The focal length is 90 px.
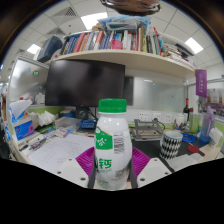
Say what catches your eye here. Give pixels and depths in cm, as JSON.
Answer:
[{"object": "shelf", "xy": [115, 56], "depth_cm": 46.3}, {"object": "white plastic bottle", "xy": [112, 140], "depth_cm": 9.5}, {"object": "dark monitor", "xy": [90, 82], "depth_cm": 54.2}, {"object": "black-and-white checkered cup", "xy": [172, 144], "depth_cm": 23.4}, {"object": "metal rack", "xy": [148, 128], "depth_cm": 52.3}]

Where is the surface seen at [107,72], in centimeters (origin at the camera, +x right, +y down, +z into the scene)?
(-3.5, -26.9, 56.1)

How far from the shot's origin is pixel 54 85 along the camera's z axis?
47.3cm

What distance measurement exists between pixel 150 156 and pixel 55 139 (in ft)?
1.395

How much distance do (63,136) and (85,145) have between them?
13.5 centimetres

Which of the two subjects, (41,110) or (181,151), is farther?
(41,110)

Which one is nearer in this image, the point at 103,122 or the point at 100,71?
the point at 103,122

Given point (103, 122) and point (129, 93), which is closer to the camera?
point (103, 122)

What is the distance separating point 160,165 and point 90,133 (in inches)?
18.26

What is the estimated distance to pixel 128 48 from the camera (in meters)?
0.450

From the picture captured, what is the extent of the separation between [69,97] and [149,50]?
63.0 cm

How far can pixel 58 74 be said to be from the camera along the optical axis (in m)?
0.470

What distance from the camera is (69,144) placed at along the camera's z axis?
0.325 m

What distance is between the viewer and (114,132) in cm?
9.6

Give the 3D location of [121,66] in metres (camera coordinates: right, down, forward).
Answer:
(0.065, -0.330, 0.579)

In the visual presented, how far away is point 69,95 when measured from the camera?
51.7 cm

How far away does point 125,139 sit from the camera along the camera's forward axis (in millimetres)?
100

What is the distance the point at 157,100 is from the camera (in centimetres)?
67.0
